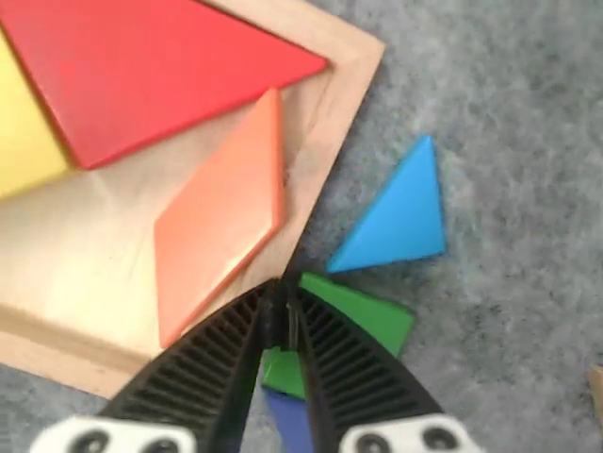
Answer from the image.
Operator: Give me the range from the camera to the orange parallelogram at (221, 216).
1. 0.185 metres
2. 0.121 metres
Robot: 2
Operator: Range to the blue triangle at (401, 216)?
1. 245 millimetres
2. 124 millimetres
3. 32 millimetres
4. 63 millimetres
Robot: 2
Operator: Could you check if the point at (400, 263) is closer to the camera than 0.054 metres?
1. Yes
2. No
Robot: 2
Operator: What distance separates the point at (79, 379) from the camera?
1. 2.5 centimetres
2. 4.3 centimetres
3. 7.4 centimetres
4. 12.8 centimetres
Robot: 4
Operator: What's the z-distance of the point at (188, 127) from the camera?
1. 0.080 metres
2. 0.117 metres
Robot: 2
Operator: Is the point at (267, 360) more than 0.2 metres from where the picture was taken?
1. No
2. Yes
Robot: 1
